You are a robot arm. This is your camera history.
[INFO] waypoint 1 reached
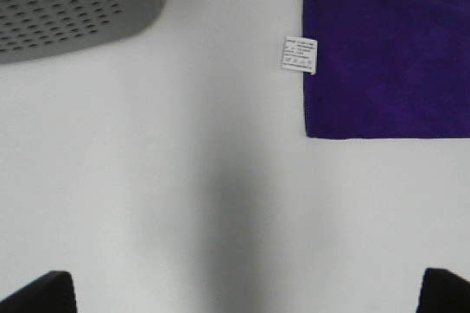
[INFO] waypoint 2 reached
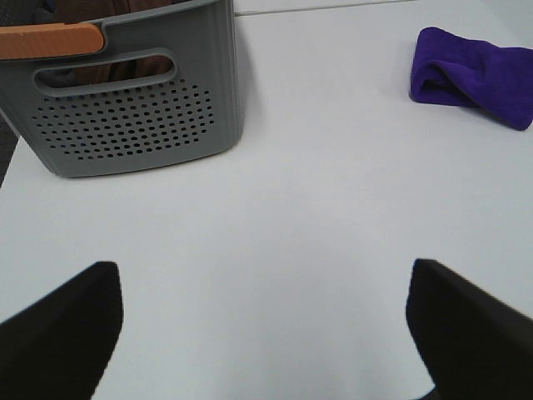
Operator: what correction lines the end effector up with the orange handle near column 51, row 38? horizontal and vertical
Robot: 160 millimeters left, 62 millimeters up.
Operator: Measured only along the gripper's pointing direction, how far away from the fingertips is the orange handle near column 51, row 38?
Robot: 237 millimeters.
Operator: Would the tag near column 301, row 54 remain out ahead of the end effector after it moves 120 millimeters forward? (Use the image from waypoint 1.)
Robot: Yes.
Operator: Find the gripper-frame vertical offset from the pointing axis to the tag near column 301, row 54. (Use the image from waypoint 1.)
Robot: 51 millimeters up.
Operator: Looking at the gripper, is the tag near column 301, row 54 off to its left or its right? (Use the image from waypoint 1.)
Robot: Right.
